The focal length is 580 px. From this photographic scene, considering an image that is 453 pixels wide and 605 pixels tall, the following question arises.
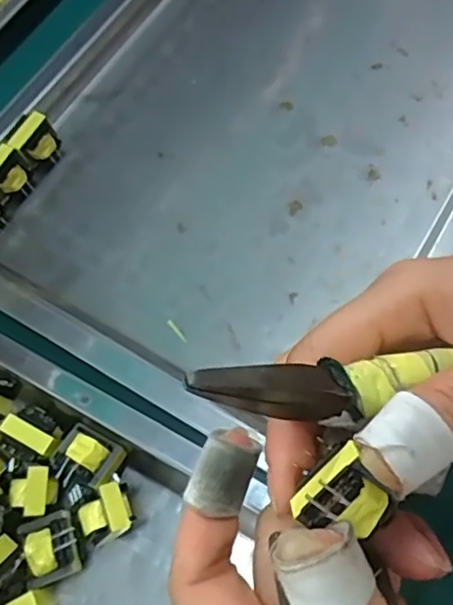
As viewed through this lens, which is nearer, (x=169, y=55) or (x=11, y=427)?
(x=11, y=427)

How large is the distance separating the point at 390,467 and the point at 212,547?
57 millimetres

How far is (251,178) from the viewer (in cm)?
31.4

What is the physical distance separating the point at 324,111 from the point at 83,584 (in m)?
0.261

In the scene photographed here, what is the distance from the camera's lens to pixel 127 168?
33.2 cm

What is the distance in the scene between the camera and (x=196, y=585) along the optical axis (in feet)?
0.527

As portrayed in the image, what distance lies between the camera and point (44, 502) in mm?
246

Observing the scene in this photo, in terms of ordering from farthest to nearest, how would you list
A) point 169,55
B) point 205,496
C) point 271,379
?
1. point 169,55
2. point 205,496
3. point 271,379

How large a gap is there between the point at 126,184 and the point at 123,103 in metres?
0.059

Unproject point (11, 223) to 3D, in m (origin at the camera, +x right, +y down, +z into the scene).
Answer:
(-0.117, -0.044, 0.332)

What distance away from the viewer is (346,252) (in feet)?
0.935

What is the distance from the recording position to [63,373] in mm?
266

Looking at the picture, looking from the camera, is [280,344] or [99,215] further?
[99,215]

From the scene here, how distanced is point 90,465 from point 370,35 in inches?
11.05

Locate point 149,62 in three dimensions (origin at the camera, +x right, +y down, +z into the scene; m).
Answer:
(-0.046, -0.148, 0.359)

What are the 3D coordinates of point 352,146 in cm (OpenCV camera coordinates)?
(7.0, -8.6, 31.1)

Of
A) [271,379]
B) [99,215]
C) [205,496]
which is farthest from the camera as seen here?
[99,215]

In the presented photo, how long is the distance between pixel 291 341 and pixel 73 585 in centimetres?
13.7

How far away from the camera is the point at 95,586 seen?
0.821 feet

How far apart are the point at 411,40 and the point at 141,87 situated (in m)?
0.164

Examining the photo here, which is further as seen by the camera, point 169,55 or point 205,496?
point 169,55

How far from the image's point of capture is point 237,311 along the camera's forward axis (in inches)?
11.22

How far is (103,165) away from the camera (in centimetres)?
33.6
